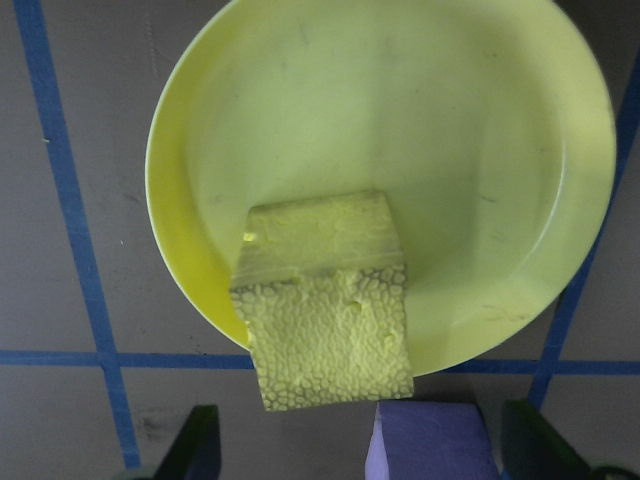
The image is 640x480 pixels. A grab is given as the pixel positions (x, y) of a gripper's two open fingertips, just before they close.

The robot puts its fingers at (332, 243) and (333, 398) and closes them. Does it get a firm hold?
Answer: No

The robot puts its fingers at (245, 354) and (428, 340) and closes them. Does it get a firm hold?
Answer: Yes

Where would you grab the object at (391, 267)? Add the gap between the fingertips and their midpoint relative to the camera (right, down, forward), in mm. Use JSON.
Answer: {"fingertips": [[235, 316], [425, 271]], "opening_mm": 80, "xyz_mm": [2, 22, 188]}

